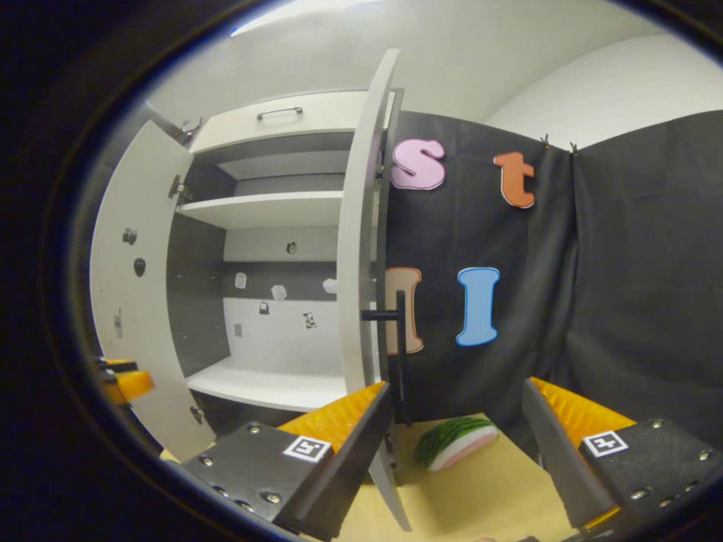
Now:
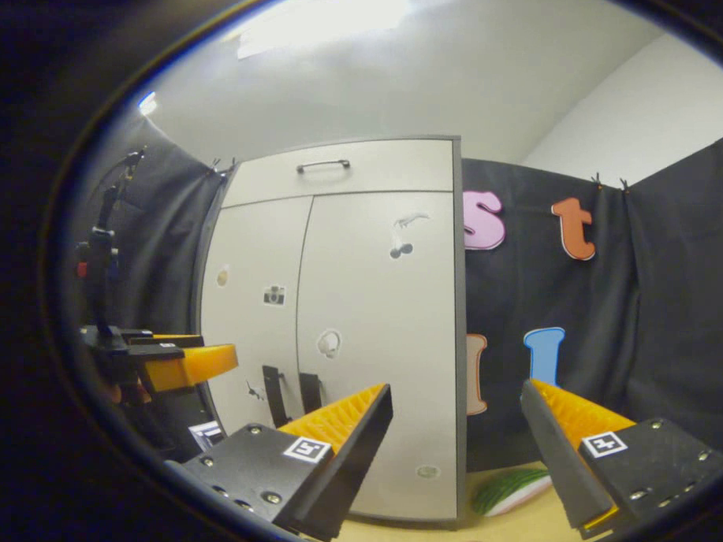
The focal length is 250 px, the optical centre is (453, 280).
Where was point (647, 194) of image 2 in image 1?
[594, 158]
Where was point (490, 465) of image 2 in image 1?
[433, 415]
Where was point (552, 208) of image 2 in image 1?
[494, 159]
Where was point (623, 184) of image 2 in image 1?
[572, 147]
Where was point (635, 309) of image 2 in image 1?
[574, 262]
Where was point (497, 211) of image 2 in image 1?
[439, 157]
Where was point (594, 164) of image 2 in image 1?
[546, 128]
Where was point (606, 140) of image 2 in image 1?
[564, 109]
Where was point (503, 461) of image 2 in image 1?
[442, 413]
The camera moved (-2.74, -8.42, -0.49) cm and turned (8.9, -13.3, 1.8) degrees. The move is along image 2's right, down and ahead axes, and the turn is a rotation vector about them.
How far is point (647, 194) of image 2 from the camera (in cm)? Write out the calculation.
In image 1: (594, 158)
Lens distortion: too large to triangulate
Estimated depth ≈ 69.5 cm
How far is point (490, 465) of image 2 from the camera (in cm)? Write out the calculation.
In image 1: (433, 415)
Lens distortion: too large to triangulate
Estimated depth ≈ 60.0 cm
